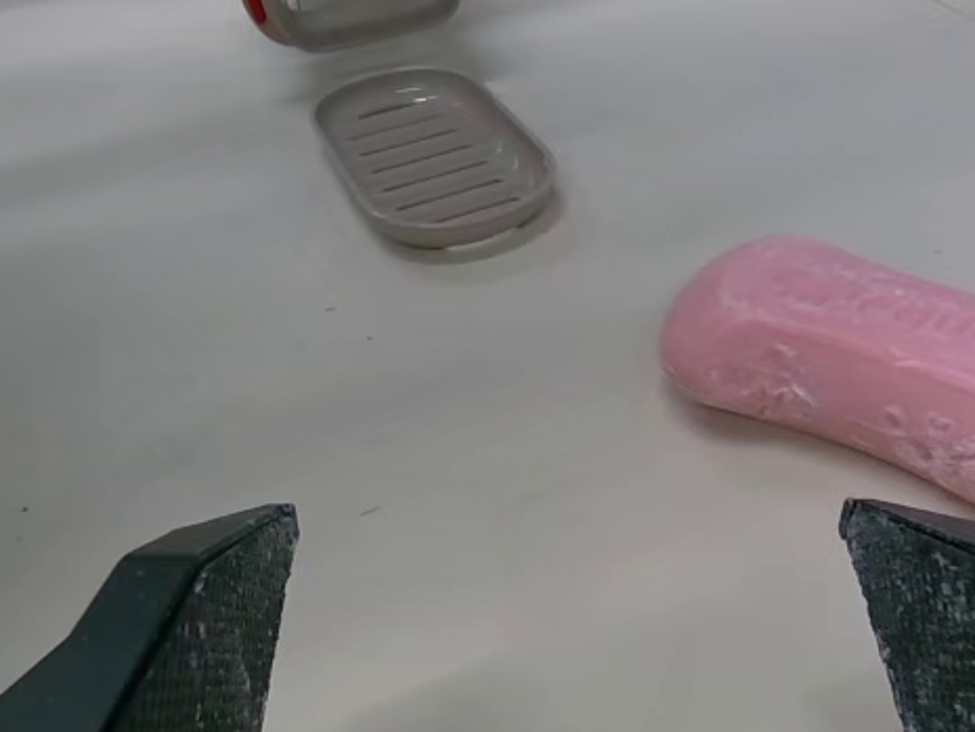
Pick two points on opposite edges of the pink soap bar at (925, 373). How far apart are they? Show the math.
Physical size ≈ 3.6 cm
Opposite edges: (891, 462), (958, 290)
Apparent size = √((958 - 891)² + (462 - 290)²) = 185 px
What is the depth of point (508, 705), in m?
0.130
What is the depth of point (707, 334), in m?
0.159
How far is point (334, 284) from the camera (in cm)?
21.7
